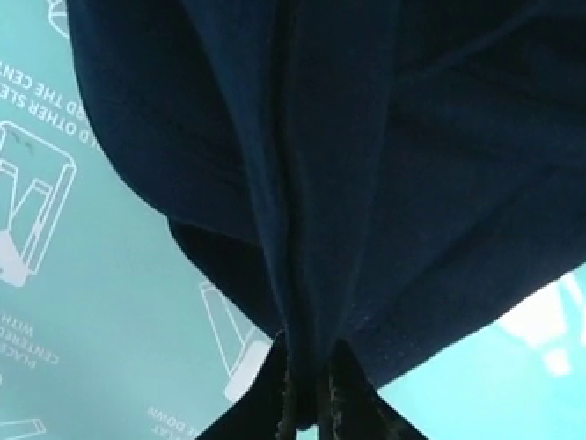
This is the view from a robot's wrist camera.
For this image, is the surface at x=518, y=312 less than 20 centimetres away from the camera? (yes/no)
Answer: yes
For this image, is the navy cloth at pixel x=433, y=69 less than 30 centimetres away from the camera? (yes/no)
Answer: yes
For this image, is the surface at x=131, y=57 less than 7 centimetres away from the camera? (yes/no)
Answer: no
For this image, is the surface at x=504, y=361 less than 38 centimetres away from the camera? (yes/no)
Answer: yes
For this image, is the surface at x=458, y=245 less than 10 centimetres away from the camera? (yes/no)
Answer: no
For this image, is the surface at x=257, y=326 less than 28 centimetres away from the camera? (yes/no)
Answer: yes
